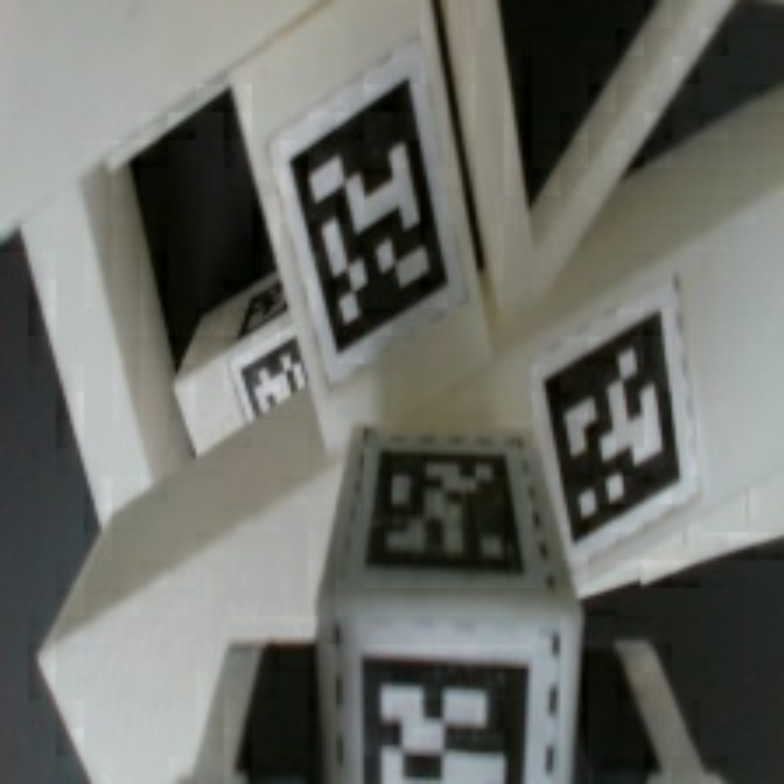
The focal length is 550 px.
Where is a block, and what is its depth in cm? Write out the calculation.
Pixel: (449, 621)
Edges: (320, 607), (575, 607)
Apparent span = 575 - 320 = 255 px
Actual span ≈ 3.0 cm
Depth = focal length * actual span / apparent span = 550 * 3.0 / 255 = 6.5 cm
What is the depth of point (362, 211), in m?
0.09
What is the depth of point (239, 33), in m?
0.09
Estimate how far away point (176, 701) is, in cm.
11.1
